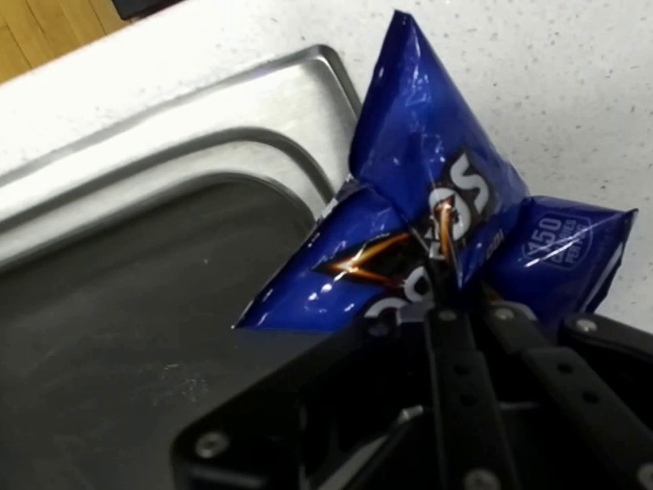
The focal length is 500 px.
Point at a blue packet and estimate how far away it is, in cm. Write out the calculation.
Pixel: (551, 269)
Edge pixels: (518, 224), (610, 283)
Apparent span = √((610 − 518)² + (283 − 224)²) = 109 px
Real span ≈ 3.4 cm
Distance = focal length × real span / apparent span = 500 × 3.4 / 109 = 15.6 cm
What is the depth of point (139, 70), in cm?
25.0
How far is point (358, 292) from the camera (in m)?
0.15
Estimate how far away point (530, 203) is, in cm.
16.1
